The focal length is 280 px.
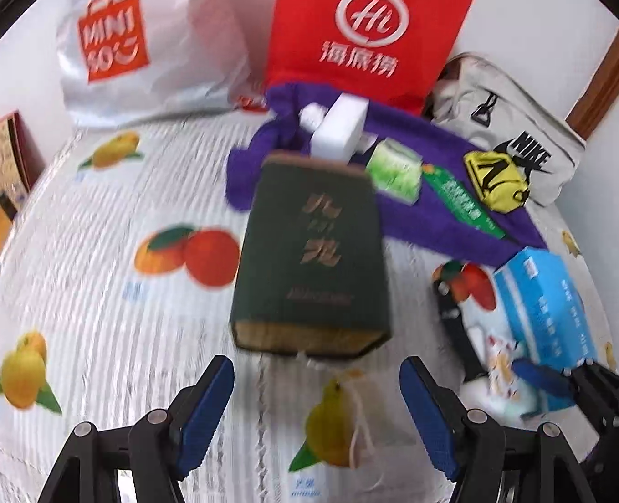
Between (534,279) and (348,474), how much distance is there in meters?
0.226

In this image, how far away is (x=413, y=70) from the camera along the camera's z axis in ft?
0.978

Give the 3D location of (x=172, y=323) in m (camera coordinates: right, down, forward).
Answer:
(-0.091, 0.045, 0.165)

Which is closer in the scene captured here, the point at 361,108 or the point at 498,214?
the point at 361,108

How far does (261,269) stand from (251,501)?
134mm

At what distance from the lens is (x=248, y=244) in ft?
0.455

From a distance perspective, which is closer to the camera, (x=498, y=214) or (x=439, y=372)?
(x=439, y=372)

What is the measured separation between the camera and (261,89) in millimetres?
352

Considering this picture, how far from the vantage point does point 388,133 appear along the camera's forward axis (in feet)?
1.152

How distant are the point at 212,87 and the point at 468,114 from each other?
36.0 cm

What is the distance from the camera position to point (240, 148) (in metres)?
0.198

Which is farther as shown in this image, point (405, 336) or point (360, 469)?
point (405, 336)

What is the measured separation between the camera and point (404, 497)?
120 mm

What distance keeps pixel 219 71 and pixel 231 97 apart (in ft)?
0.145

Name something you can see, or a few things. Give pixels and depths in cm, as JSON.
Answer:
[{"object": "purple towel", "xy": [417, 225], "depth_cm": 22.8}, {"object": "desk", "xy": [108, 316], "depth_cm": 15.5}]

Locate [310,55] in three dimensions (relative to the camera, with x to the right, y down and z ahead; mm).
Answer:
(0, -255, 297)

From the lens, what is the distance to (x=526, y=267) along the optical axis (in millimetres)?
205

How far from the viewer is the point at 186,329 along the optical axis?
16.5cm
